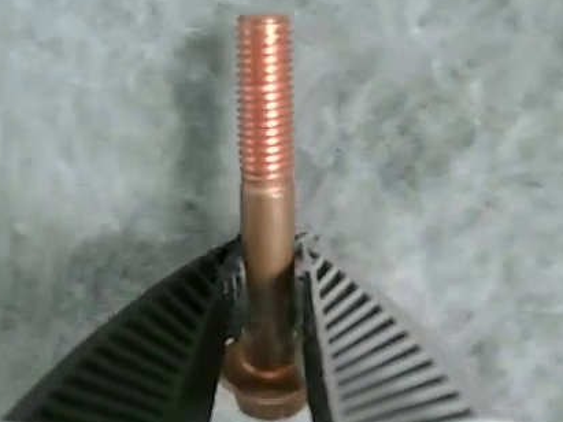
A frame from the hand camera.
Please report the distance between the lens and the copper bolt @ column 263, row 114. [cm] Just the number.
10.9
Could you estimate how far the surface at column 396, row 108 is from the camera (cm)? Just the number.
13.0
How much distance separates the camera from the surface at column 195, row 159 (cm)? Just the number.
14.2
So how far is the copper bolt @ column 263, row 114 from the surface at column 214, row 267 (cm)? Just the number.
3.3
Guess how far the surface at column 214, row 267 is from the lens. [cm] Just the number.
12.2
Guess how far the surface at column 118, row 250 is from the lens. [cm] Just the number.
15.8
What is the distance between the camera and the surface at column 93, row 377 (cm)? Just the number.
9.2
Depth of the surface at column 15, row 381 from the viewer (cm)? Just the number.
18.8
